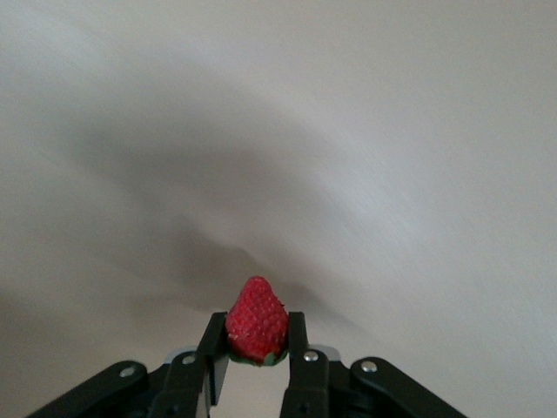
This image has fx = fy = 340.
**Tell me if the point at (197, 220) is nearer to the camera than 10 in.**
yep

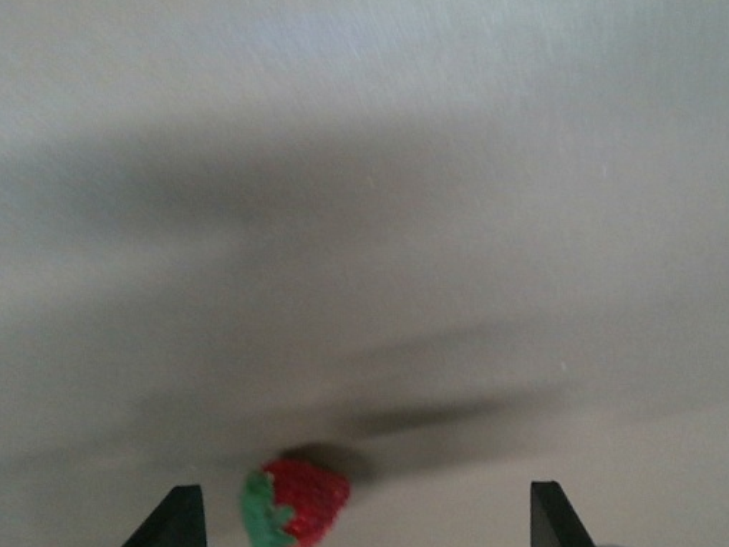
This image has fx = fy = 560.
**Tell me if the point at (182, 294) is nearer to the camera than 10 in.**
yep

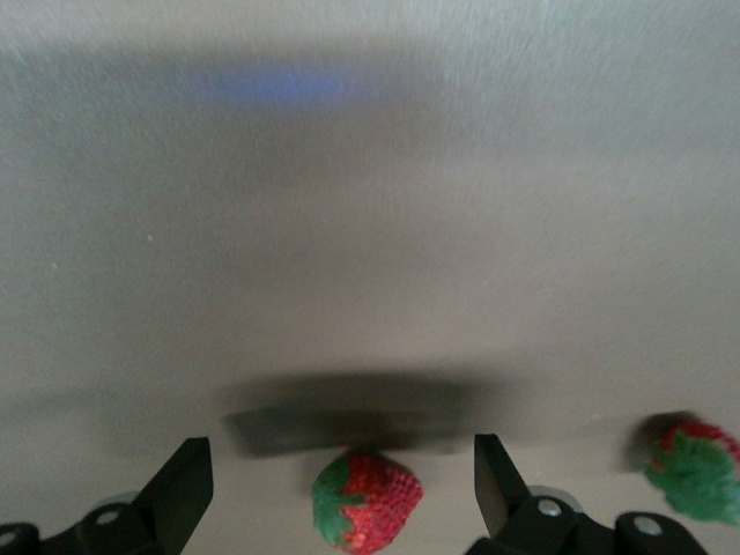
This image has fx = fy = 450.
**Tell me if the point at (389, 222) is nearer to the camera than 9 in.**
yep

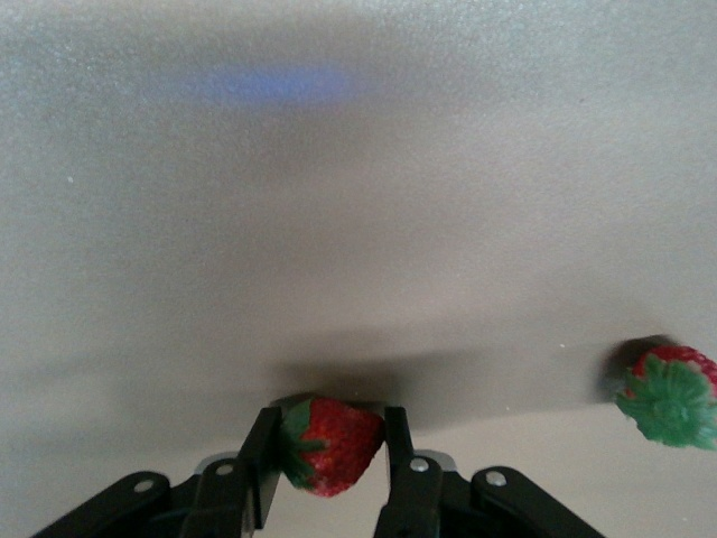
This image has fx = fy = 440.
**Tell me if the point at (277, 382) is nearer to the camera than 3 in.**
nope

